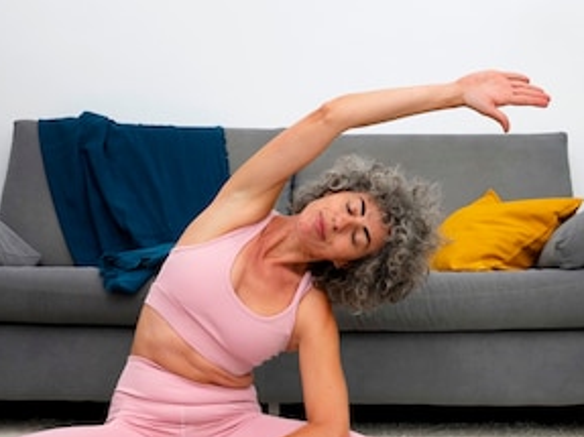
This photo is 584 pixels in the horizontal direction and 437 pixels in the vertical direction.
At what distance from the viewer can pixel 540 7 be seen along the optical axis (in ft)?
14.7

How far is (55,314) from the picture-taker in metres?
3.38

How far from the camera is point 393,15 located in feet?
14.8

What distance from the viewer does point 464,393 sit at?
332 centimetres

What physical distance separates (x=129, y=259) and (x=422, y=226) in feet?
4.03

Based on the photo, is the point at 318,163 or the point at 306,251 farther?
the point at 318,163

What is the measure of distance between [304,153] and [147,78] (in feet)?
7.20

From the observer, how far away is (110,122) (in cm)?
423

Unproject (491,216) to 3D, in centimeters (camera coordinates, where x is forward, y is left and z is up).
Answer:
(370, -61, 1)

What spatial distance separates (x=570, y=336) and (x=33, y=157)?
1.99 meters

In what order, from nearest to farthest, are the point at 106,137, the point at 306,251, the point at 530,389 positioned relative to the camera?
the point at 306,251
the point at 530,389
the point at 106,137

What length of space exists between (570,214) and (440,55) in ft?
3.45

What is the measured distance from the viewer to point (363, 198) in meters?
2.36

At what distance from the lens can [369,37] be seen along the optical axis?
178 inches

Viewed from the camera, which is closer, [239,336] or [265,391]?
[239,336]

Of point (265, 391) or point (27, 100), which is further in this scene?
point (27, 100)

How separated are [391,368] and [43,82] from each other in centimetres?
195

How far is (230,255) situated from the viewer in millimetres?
2451

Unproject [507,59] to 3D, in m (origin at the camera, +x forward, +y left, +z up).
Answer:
(4.47, -0.80, 0.59)

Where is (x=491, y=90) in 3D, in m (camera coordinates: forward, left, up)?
(2.26, -0.37, 0.24)

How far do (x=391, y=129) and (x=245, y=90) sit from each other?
0.58 metres

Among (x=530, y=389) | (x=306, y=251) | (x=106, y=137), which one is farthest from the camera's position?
(x=106, y=137)

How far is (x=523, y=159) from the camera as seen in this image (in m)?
4.17
